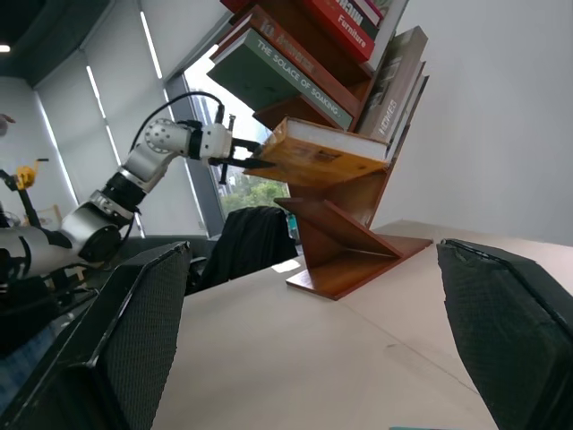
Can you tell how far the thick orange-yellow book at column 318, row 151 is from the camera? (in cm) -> 52.6cm.
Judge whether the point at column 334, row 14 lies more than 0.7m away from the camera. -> Nope.
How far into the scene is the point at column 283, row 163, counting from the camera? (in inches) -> 23.0in.
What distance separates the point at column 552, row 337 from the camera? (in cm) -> 5.9cm.
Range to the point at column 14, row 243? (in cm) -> 45.5cm.
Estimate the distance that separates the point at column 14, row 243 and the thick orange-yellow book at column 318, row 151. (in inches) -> 16.8in.
